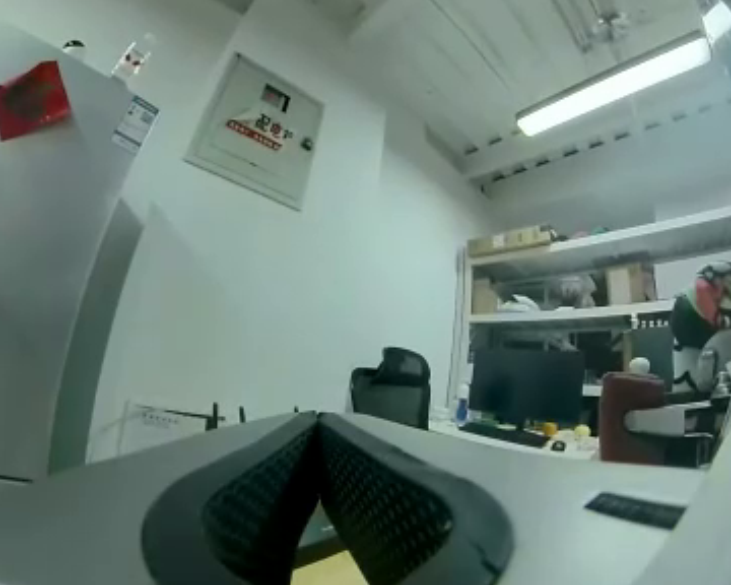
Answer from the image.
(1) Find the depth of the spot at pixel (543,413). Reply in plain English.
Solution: It's roughly 144 cm from the lens.
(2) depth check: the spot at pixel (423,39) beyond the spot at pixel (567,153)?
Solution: Nope.
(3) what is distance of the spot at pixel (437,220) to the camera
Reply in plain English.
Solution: Approximately 217 cm.
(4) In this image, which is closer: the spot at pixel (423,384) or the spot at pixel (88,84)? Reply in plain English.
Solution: The spot at pixel (88,84), I think.
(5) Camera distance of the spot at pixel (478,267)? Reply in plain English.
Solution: Close to 224 cm.
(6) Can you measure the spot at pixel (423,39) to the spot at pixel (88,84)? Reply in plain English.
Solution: Best guess: 183 cm.
